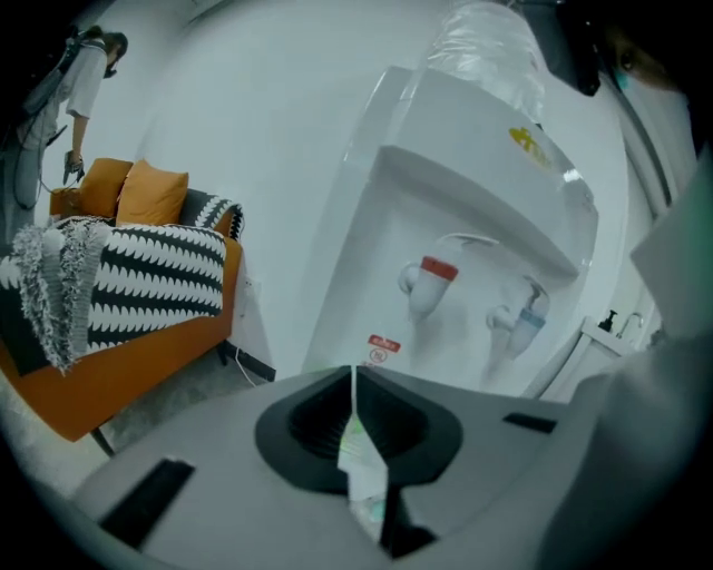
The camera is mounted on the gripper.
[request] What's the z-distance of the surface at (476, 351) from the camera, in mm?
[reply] It's 165 millimetres away.
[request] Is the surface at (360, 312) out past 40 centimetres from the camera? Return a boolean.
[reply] false
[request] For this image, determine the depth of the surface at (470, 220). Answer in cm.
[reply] It's roughly 13.6 centimetres from the lens.
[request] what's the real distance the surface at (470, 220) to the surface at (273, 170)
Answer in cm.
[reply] That's roughly 54.9 centimetres.
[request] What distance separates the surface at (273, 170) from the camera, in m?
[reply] Roughly 0.427 metres from the viewpoint.
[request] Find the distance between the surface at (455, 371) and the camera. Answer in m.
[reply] I'd estimate 0.173 metres.
